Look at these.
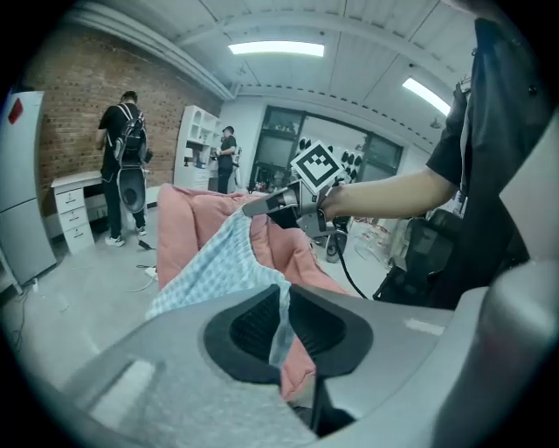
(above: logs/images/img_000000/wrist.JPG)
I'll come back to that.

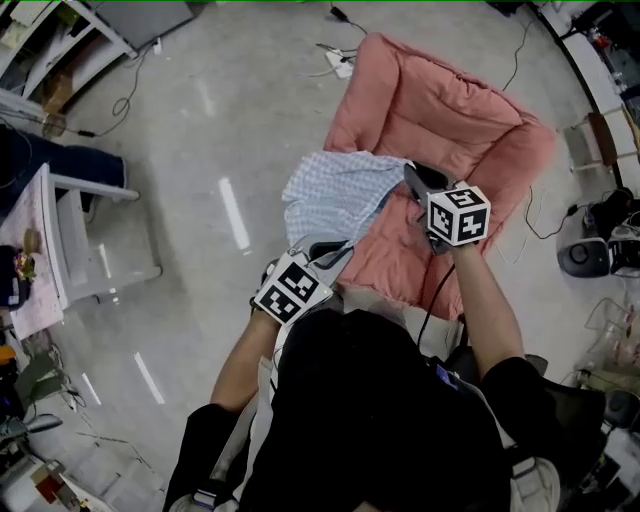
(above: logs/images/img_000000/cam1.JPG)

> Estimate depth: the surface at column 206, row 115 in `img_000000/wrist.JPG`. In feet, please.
Depth: 6.6 feet.
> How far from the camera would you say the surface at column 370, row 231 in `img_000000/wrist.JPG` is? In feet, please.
The camera is 8.3 feet from the surface at column 370, row 231 in `img_000000/wrist.JPG`.
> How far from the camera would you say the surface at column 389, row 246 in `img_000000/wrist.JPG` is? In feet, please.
7.2 feet, roughly.
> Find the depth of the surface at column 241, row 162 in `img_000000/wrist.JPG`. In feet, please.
The surface at column 241, row 162 in `img_000000/wrist.JPG` sits about 9.6 feet away.
